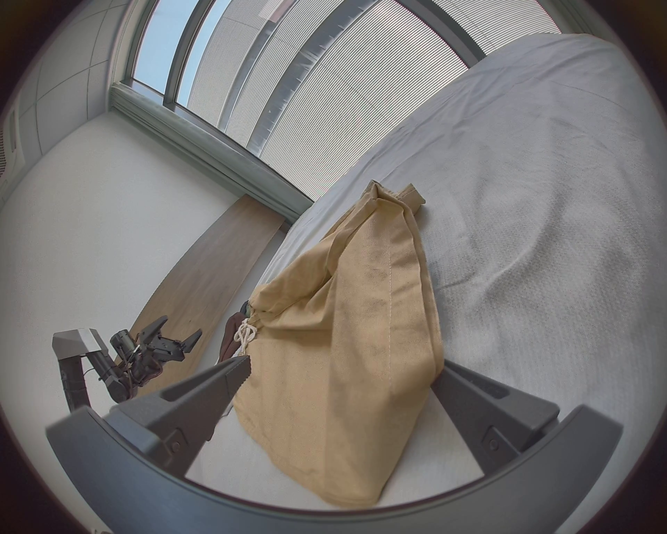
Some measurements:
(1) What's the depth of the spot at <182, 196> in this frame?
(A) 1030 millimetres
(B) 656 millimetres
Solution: A
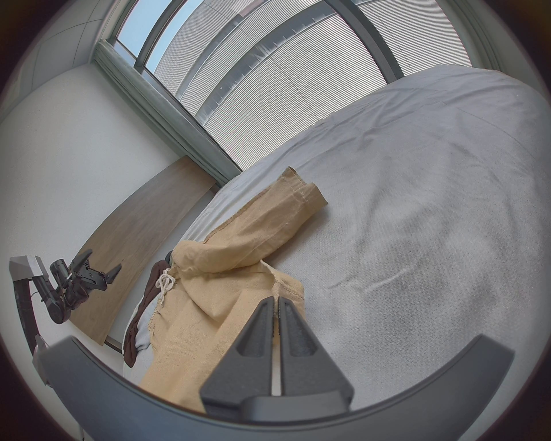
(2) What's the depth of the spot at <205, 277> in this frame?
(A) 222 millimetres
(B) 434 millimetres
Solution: A
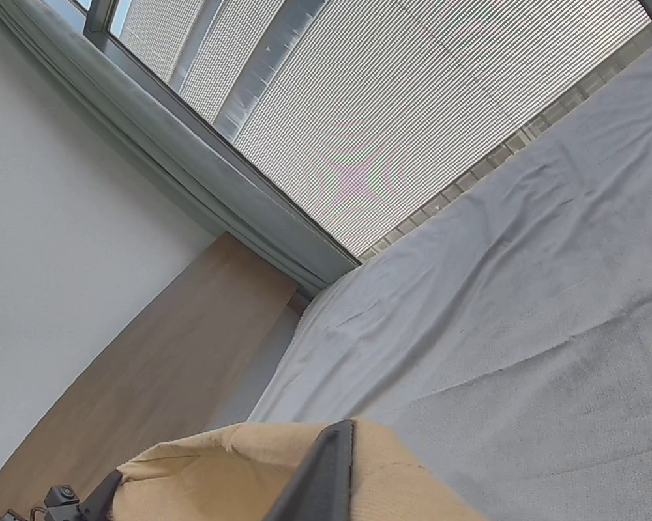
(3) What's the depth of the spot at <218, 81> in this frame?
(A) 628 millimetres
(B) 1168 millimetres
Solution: B
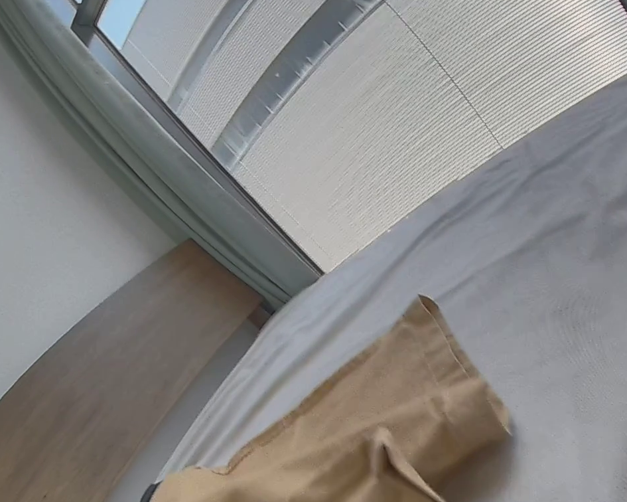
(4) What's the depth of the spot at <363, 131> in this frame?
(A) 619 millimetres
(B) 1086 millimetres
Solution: B
